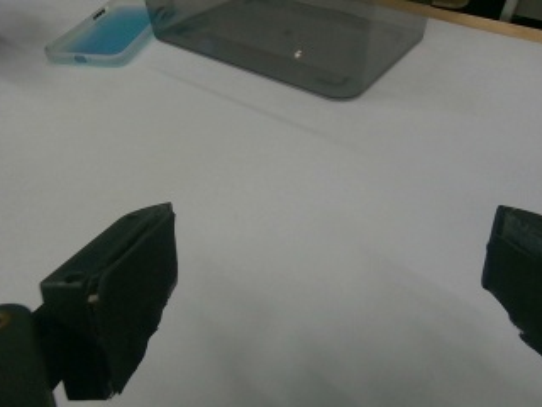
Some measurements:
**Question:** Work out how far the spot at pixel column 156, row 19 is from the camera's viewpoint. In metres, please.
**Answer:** The camera is 0.348 m from the spot at pixel column 156, row 19.

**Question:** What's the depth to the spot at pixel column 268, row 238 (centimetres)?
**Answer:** Its depth is about 19.1 cm.

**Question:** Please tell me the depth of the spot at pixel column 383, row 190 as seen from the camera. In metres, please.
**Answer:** The depth is 0.210 m.

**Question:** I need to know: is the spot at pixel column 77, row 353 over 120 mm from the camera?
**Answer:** Nope

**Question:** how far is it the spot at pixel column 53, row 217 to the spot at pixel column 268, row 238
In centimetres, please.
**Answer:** It comes to 11.9 cm.

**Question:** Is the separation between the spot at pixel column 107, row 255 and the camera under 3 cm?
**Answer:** Nope

